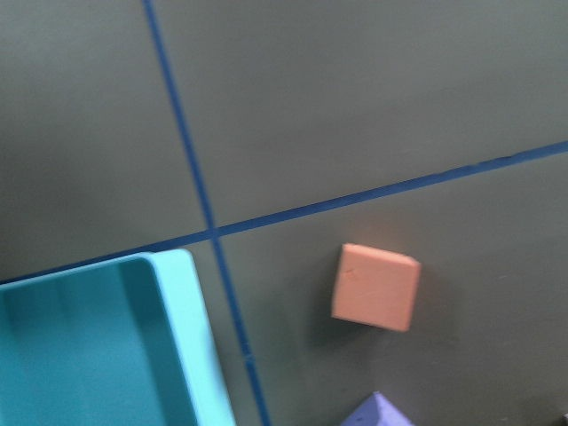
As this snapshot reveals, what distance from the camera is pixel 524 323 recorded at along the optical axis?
1.322ft

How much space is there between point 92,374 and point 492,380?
1.374ft

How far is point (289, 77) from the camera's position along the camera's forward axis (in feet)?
1.35

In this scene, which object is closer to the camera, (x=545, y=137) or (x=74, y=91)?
(x=545, y=137)

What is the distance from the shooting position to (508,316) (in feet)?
1.33

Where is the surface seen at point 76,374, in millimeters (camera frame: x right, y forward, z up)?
(-228, 453, -175)

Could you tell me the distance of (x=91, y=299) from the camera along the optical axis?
1.464 ft

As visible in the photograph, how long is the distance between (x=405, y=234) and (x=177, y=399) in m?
0.30

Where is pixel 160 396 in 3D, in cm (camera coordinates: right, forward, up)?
(-13.4, 44.5, -19.5)

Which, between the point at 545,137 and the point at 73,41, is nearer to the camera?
the point at 545,137

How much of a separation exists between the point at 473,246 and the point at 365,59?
0.21 m

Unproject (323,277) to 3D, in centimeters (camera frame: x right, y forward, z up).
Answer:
(4.0, 41.9, -6.3)

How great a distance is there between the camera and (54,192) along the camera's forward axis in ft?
1.46

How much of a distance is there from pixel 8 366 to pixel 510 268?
546 millimetres

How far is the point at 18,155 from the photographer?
446mm

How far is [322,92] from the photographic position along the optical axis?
1.342 feet

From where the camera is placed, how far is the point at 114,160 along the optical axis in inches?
17.12

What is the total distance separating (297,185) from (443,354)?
0.732 feet

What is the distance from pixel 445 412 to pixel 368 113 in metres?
0.31

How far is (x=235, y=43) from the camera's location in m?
0.41

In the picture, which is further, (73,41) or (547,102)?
(73,41)
